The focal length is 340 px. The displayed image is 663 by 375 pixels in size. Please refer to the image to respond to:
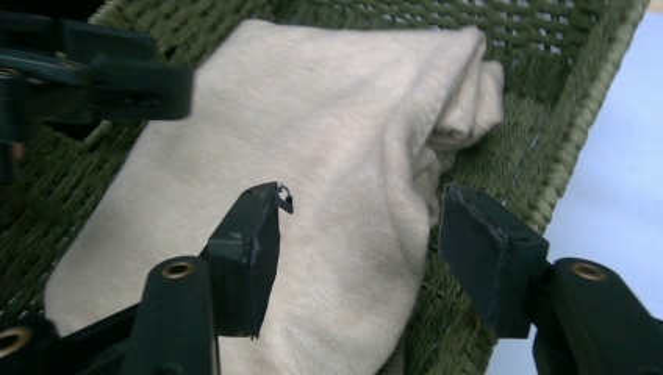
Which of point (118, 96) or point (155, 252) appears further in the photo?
point (155, 252)

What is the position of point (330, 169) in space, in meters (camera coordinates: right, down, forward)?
(0.000, -0.010, 0.191)

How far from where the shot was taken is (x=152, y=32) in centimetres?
23.0

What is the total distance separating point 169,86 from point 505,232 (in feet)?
0.443

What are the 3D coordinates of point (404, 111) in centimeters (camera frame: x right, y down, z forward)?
(3.6, -3.7, 16.6)

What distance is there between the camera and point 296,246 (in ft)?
0.599

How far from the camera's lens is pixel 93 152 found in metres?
0.235

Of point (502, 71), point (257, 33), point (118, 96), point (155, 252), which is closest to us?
point (118, 96)

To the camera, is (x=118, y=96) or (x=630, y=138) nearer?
(x=118, y=96)

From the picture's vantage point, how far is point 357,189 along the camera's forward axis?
0.537 feet

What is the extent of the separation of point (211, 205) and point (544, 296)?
172 mm

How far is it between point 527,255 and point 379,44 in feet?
0.613

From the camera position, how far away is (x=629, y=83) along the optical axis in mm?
222

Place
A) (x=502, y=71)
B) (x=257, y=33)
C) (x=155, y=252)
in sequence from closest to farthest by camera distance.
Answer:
(x=155, y=252) < (x=502, y=71) < (x=257, y=33)

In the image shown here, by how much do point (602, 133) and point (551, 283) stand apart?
0.203m

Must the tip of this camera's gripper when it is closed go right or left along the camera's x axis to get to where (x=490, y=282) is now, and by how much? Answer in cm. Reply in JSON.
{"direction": "right", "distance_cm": 2.7}

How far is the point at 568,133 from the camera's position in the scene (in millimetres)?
104

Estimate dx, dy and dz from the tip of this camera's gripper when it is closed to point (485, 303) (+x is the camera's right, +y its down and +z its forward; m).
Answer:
(0.026, 0.020, -0.035)

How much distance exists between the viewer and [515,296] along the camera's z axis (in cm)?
7.2

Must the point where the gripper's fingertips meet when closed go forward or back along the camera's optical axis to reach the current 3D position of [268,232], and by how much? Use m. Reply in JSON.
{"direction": "back", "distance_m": 0.026}

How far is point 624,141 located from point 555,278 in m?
0.205

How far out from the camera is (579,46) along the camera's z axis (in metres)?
0.219

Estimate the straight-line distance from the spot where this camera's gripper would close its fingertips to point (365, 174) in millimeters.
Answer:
52

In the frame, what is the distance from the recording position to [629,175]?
0.659 feet

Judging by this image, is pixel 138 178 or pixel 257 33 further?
pixel 257 33

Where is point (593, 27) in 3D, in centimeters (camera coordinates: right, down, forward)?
(15.3, -9.3, 19.7)

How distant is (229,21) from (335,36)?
0.100 m
